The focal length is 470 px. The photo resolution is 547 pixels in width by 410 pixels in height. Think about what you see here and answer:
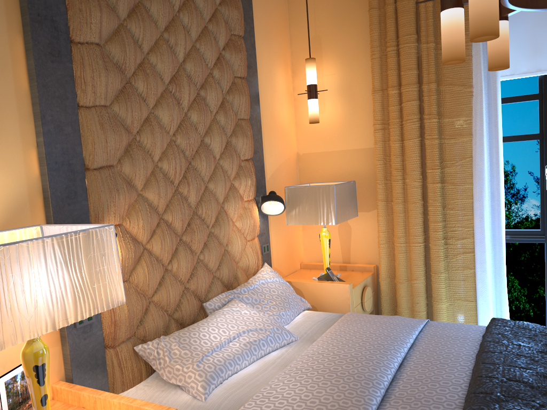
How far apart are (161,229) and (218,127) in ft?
2.81

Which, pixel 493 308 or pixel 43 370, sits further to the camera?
pixel 493 308

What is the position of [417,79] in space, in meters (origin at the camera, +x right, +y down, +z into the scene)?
(1.09, -1.02, 3.57)

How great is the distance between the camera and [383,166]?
379 cm

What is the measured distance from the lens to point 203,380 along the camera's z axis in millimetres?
2239

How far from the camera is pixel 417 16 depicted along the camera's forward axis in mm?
3555

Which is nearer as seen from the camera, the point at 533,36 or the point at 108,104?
the point at 108,104

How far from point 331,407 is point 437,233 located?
203cm

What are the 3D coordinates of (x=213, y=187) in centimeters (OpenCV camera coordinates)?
(-39, -18, 307)

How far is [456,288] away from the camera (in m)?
3.67

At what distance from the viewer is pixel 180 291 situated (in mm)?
2759

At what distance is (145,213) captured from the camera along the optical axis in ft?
8.22

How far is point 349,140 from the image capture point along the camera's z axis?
161 inches

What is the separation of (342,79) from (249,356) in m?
2.55

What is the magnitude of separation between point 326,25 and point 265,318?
2.61m

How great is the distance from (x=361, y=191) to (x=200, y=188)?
1675 millimetres

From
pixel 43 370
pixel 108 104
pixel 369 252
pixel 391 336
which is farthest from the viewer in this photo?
pixel 369 252

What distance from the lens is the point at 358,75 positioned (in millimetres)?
3972

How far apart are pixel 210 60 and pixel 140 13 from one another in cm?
62

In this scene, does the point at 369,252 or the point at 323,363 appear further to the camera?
the point at 369,252

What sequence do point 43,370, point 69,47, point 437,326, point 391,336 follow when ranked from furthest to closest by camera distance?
point 437,326
point 391,336
point 69,47
point 43,370

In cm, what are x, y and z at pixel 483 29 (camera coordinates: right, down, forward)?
(65, -58, 147)

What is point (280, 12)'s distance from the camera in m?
4.10
